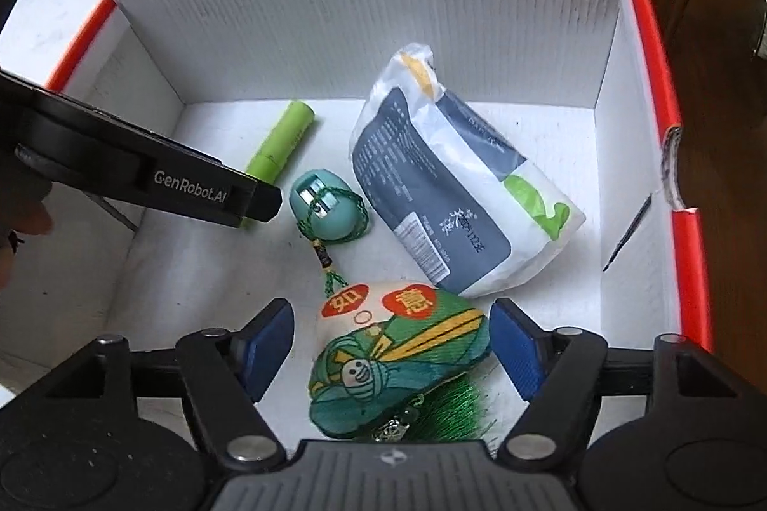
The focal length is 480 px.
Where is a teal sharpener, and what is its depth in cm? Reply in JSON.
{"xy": [326, 210], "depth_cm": 22.9}
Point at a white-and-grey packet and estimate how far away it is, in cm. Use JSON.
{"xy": [448, 191], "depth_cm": 19.8}
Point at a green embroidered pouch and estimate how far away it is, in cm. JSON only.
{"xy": [397, 362], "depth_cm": 16.6}
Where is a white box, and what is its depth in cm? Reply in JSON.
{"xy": [385, 26], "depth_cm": 23.1}
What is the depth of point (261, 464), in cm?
5.3
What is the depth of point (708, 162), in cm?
102.1
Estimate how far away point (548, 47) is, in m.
0.22
